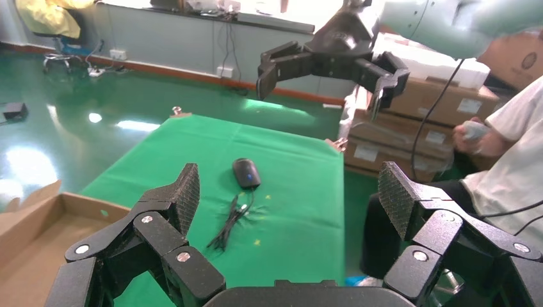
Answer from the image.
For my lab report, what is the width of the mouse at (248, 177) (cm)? Around 5.7cm
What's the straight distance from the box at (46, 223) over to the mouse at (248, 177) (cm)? Around 40.2cm
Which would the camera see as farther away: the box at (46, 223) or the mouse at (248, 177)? The mouse
